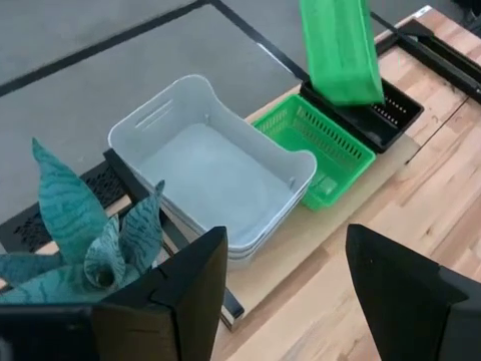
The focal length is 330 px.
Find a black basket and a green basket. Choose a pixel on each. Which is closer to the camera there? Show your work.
Black basket: pixel (377, 123), depth: about 53.5 cm
Green basket: pixel (337, 20), depth: about 29.9 cm
Compare the depths: 29.9 < 53.5
Answer: green basket
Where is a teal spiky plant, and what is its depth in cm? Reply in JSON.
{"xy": [107, 254], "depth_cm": 28.5}
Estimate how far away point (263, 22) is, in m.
2.062
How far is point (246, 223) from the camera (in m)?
0.393
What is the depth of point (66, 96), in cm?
162.8
